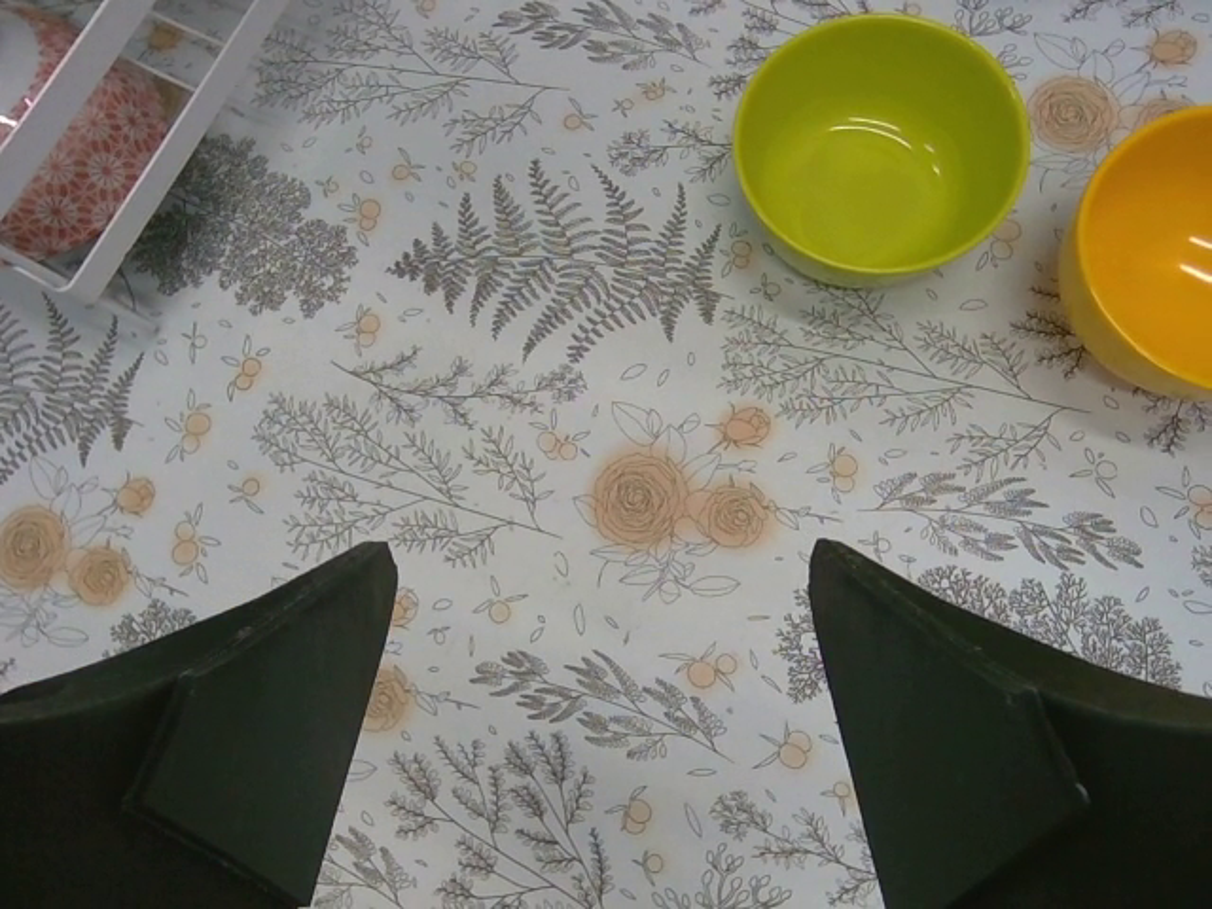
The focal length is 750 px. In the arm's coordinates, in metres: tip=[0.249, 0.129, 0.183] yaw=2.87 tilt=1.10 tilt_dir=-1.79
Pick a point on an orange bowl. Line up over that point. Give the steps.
Orange bowl: pixel (1139, 245)
Spot straight below the gripper: (649, 596)
Gap right in the picture: about 0.208 m
Gap up in the picture: about 0.142 m
Picture right, in the arm's axes = (cos(yaw), sin(yaw)) = (cos(2.87), sin(2.87)) = (-0.963, 0.268)
Picture up, in the arm's axes = (-sin(yaw), cos(yaw)) = (-0.268, -0.963)
Move = gap right * picture right + gap up * picture up = 0.208 * (-0.963, 0.268) + 0.142 * (-0.268, -0.963) = (-0.238, -0.081) m
Goal = tip + move = (0.249, 0.129) + (-0.238, -0.081) = (0.011, 0.048) m
Length of the move = sqrt((-0.238)^2 + (-0.081)^2) = 0.251 m
Lined up to begin with (within 0.02 m)? 0.251 >= 0.02, so no
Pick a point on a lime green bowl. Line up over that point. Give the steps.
Lime green bowl: pixel (881, 137)
Spot straight below the gripper: (649, 596)
Gap right in the picture: about 0.108 m
Gap up in the picture: about 0.200 m
Picture right, in the arm's axes = (cos(yaw), sin(yaw)) = (cos(2.87), sin(2.87)) = (-0.963, 0.268)
Picture up, in the arm's axes = (-sin(yaw), cos(yaw)) = (-0.268, -0.963)
Move = gap right * picture right + gap up * picture up = 0.108 * (-0.963, 0.268) + 0.200 * (-0.268, -0.963) = (-0.158, -0.164) m
Goal = tip + move = (0.249, 0.129) + (-0.158, -0.164) = (0.091, -0.035) m
Length of the move = sqrt((-0.158)^2 + (-0.164)^2) = 0.228 m
Lined up to begin with (within 0.02 m)? 0.228 >= 0.02, so no
